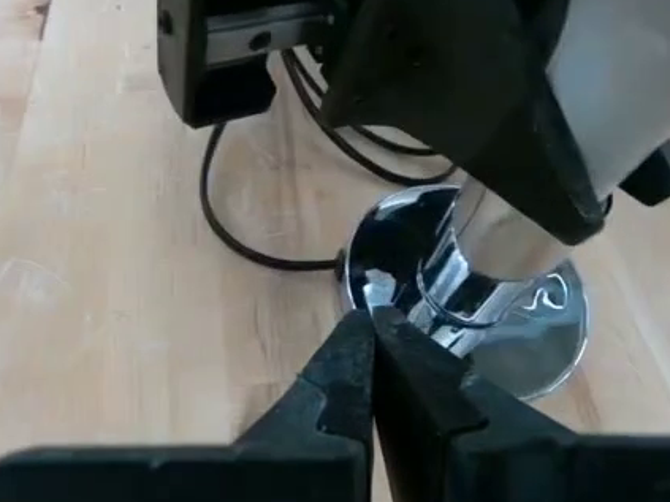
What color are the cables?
The cables are black.
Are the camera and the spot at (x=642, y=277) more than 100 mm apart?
yep
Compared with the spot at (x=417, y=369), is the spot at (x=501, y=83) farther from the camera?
yep
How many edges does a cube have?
A cube has twelve edges.
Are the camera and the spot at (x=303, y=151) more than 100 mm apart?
yep
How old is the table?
The photo can't show how old the table is.
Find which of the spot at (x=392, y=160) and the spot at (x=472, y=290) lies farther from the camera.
the spot at (x=392, y=160)
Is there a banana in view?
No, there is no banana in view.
